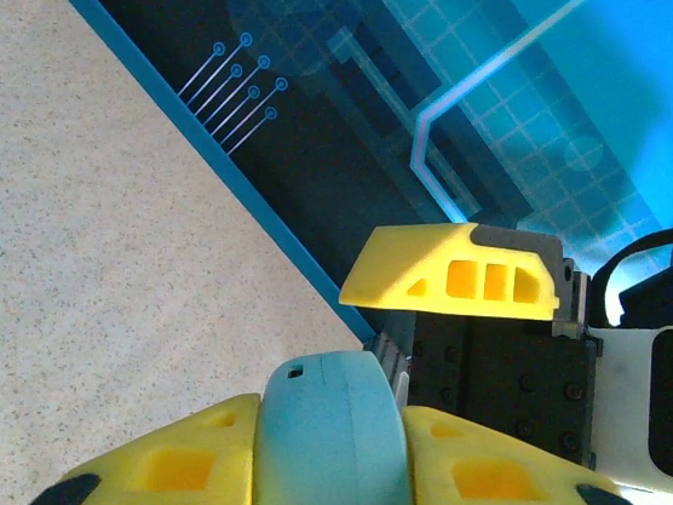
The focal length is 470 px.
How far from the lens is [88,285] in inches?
16.10

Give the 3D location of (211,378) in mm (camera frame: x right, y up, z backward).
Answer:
(-123, -123, -457)

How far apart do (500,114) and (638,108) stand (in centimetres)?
14.9

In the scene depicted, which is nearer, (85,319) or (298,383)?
(298,383)

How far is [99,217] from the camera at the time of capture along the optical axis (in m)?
0.46

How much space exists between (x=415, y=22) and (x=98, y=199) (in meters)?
0.41

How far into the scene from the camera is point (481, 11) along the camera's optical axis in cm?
53.8

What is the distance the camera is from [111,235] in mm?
455

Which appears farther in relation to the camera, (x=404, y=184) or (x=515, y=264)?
(x=404, y=184)

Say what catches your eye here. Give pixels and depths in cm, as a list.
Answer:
- rounded case [335, 445]: 7.0 cm

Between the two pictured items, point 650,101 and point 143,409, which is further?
point 650,101

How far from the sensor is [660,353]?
5.31 inches

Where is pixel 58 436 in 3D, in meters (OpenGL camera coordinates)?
(-0.198, -0.131, -0.329)

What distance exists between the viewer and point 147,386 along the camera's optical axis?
0.40 meters

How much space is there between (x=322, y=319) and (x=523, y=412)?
49.6 cm

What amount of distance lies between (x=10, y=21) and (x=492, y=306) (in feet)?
1.98

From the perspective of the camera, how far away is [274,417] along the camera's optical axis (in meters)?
0.08

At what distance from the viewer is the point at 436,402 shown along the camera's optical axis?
7.20 inches
